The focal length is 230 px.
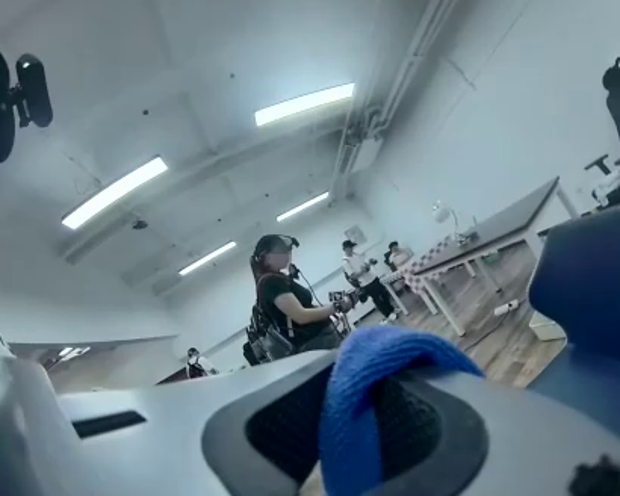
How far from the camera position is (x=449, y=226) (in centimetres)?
369.4

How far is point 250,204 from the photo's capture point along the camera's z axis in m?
4.822

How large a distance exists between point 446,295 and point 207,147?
13.949 feet

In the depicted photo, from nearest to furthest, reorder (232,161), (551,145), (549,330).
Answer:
(549,330) < (551,145) < (232,161)

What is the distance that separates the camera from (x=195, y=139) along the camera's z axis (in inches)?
114.38

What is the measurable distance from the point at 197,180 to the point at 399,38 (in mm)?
3591

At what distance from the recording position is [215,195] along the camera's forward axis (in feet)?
13.267

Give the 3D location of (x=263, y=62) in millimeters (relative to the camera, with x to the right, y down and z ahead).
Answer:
(-666, -2272, 2366)

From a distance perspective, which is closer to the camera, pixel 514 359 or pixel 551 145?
pixel 514 359

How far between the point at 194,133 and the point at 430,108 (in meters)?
3.452

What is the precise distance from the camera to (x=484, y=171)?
2.505 m

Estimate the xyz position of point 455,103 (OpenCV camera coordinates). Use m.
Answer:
(1.935, -2.009, 2.362)

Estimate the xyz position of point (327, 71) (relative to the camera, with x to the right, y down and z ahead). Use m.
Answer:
(0.160, -2.585, 2.821)

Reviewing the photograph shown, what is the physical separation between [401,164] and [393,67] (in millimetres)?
1821

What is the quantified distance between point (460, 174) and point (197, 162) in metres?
4.025

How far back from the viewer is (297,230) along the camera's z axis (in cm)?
581.0

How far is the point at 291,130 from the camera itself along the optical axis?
3401mm

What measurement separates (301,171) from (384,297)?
10.141 ft

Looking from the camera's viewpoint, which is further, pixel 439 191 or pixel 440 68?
pixel 439 191

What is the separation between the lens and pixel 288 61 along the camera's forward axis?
8.095 feet

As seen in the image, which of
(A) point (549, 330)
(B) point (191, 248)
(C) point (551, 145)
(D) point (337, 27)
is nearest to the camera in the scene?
(A) point (549, 330)

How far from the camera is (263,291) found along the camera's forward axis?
141.8 cm

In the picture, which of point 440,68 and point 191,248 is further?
point 191,248
